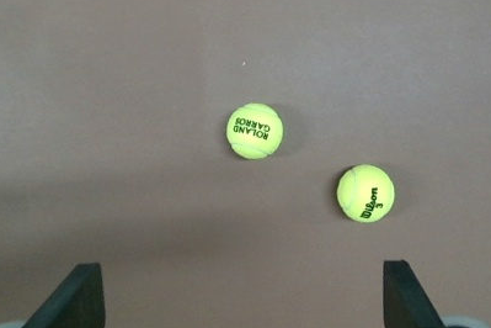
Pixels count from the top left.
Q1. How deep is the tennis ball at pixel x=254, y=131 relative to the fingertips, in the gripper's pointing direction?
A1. around 0.395 m

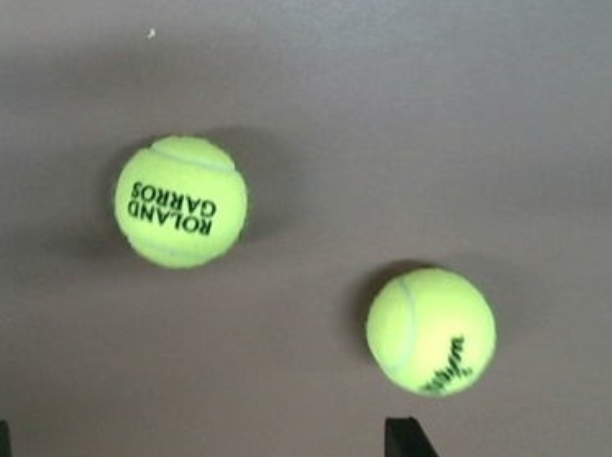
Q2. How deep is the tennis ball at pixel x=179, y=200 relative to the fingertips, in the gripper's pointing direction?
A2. around 0.147 m

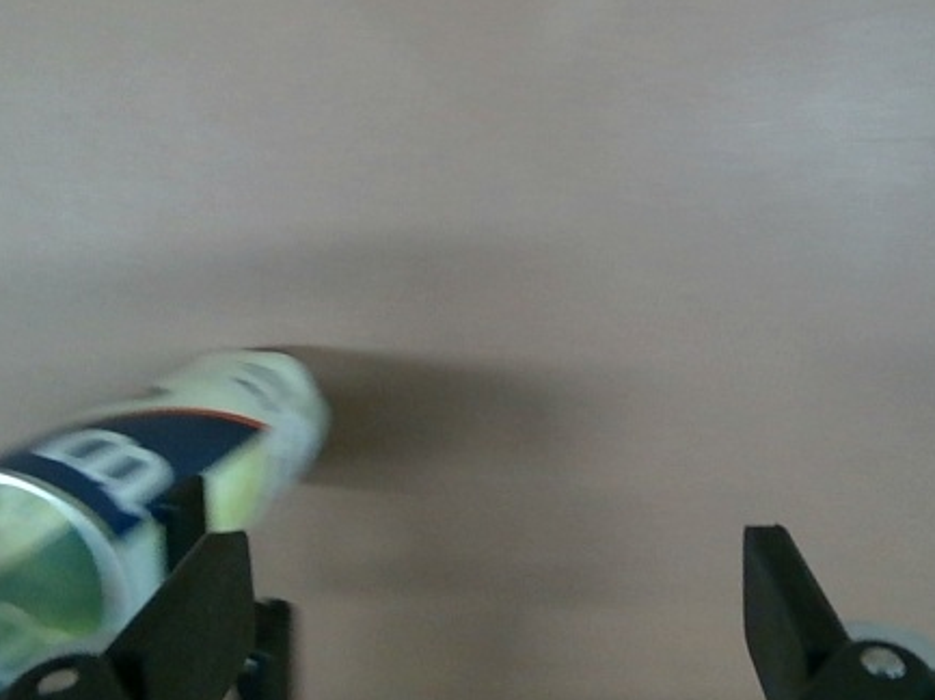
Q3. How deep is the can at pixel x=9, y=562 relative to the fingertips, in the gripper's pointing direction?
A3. around 0.098 m

